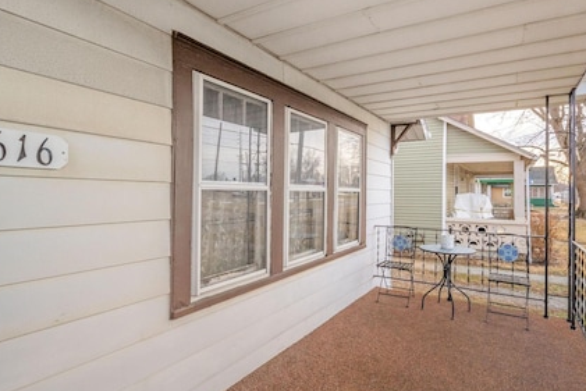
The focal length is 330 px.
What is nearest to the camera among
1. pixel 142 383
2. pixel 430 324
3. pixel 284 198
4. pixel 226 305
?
pixel 142 383

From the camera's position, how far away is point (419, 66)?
2.63 metres

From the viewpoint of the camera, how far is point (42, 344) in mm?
1527

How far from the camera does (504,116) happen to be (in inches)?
467

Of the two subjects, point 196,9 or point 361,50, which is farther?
point 361,50

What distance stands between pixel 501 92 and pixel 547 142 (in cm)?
110

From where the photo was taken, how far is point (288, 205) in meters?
2.93

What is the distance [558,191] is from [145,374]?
2645 cm

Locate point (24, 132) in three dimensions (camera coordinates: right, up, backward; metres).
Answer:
(-1.04, 0.25, -1.46)

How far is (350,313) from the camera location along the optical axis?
3.76 meters

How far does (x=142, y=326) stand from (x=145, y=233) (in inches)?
19.3

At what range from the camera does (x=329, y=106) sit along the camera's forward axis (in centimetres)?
345

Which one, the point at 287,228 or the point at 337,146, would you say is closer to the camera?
the point at 287,228

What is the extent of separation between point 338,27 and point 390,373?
2.54m

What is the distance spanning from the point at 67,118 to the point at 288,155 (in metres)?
1.64

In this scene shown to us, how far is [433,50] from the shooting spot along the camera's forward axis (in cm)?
233

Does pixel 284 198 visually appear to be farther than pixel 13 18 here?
Yes

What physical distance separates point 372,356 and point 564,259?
23.2 ft

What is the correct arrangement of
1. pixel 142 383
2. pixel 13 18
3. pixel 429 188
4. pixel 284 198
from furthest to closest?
pixel 429 188 > pixel 284 198 > pixel 142 383 > pixel 13 18

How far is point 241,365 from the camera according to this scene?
8.17 feet

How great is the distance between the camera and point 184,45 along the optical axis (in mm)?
2031

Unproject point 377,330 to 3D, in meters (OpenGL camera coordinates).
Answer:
(0.88, -1.36, -3.28)

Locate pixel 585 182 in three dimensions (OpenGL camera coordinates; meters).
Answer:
(13.33, 0.57, -13.37)
